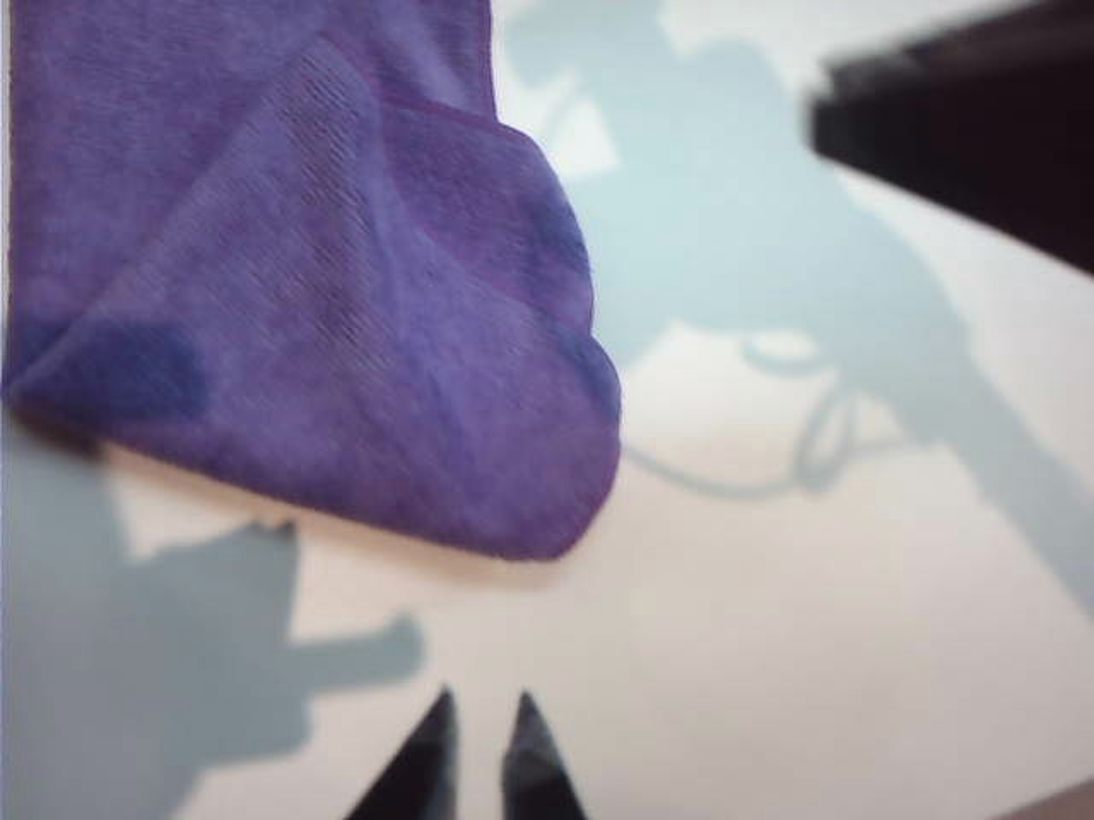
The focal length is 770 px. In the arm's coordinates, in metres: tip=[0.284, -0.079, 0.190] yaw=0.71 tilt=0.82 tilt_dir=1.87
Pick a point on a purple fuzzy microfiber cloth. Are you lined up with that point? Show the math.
Purple fuzzy microfiber cloth: pixel (301, 286)
Going straight down, the gripper lands at: (321, 638)
Gap right in the picture ≈ -0.018 m
Gap up in the picture ≈ 0.101 m
Picture right, in the arm's axes = (cos(yaw), sin(yaw)) = (cos(0.71), sin(0.71)) = (0.758, 0.652)
Picture up, in the arm's axes = (-sin(yaw), cos(yaw)) = (-0.652, 0.758)
Move = gap right × picture right + gap up × picture up = -0.018 × (0.758, 0.652) + 0.101 × (-0.652, 0.758) = (-0.079, 0.065) m
New position = tip + move = (0.284, -0.079) + (-0.079, 0.065) = (0.205, -0.014) m
Length of the move = √((-0.079)² + 0.065²) = 0.102 m
Lined up (within 0.02 m)? 0.102 ≥ 0.02, so no
